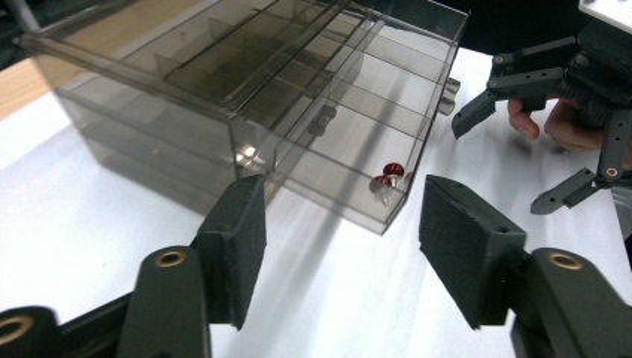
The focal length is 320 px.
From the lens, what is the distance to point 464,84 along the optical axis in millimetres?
366

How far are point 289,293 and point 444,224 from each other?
13.9cm

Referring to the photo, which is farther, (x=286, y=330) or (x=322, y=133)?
(x=322, y=133)

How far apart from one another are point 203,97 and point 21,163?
0.636 ft

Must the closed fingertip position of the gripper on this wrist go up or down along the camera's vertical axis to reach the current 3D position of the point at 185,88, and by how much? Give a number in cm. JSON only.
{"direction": "up", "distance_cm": 5.1}

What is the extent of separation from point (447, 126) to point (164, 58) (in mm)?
262

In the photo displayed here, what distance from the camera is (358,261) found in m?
0.220

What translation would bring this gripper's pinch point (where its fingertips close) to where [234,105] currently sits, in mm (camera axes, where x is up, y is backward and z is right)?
(42, -36, -47)

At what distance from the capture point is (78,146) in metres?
0.258

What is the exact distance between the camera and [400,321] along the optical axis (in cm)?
19.8

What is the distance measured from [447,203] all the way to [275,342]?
144 mm

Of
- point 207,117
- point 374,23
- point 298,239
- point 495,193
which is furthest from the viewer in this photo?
point 374,23

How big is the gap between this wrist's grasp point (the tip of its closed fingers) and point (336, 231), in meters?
0.122

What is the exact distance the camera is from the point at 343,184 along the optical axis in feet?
0.494

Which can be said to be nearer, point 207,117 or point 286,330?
point 207,117

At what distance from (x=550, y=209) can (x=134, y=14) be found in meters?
0.312

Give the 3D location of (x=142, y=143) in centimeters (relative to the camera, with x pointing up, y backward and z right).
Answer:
(2.1, -19.5, -10.5)

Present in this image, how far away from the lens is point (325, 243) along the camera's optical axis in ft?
0.741

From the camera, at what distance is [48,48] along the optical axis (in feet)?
0.555

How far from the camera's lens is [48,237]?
20.8 centimetres

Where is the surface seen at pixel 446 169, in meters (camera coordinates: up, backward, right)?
(0.009, -0.281, 0.113)

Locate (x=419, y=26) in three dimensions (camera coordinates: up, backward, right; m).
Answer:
(0.143, -0.301, 0.097)

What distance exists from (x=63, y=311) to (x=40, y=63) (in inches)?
5.52

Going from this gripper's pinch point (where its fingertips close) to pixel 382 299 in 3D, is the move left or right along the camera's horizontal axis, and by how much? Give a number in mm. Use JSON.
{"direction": "right", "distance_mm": 33}

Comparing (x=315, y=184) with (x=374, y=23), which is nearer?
(x=315, y=184)

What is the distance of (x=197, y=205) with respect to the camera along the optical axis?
0.727 feet

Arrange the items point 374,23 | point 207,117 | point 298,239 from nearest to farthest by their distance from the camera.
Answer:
point 207,117 → point 298,239 → point 374,23
